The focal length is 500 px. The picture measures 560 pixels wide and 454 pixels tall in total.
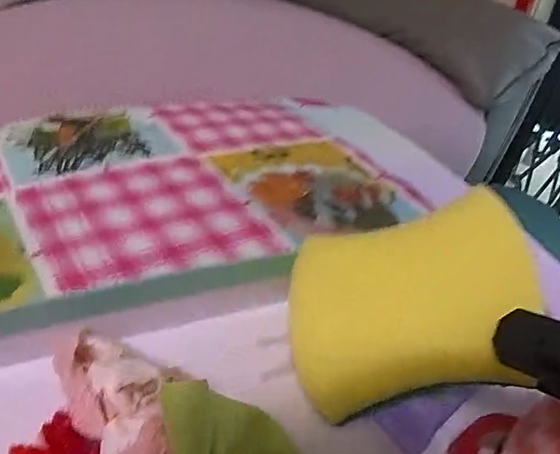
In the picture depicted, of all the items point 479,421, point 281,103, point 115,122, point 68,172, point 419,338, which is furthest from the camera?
point 281,103

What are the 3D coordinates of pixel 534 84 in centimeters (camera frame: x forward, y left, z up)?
(86.1, -49.6, 30.1)

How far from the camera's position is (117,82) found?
0.456 metres

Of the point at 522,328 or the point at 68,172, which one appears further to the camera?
the point at 68,172

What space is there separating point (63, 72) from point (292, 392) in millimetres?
418

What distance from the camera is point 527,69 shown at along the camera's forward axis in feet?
2.699

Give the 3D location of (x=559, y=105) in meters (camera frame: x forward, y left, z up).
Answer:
(1.408, -0.902, 0.439)

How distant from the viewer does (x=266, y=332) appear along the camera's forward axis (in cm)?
21.6

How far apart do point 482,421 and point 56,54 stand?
20.68 inches

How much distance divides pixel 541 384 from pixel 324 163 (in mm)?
257

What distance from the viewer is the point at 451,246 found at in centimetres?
17.1

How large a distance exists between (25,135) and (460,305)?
0.294 metres

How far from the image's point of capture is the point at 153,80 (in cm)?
47.2

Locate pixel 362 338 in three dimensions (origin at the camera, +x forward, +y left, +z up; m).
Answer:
(0.172, -0.029, -0.038)

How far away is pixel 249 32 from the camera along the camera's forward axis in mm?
676

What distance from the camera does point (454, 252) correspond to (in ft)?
0.555

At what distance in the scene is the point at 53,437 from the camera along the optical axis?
133 millimetres

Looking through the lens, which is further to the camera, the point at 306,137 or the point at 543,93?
the point at 543,93

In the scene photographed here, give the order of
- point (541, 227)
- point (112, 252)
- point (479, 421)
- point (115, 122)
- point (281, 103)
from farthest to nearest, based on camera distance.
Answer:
point (541, 227) → point (281, 103) → point (115, 122) → point (112, 252) → point (479, 421)

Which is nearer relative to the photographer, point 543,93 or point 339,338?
point 339,338

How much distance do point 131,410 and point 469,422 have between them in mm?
156

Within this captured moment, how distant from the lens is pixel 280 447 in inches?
5.99

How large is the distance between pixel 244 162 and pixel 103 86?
196 mm
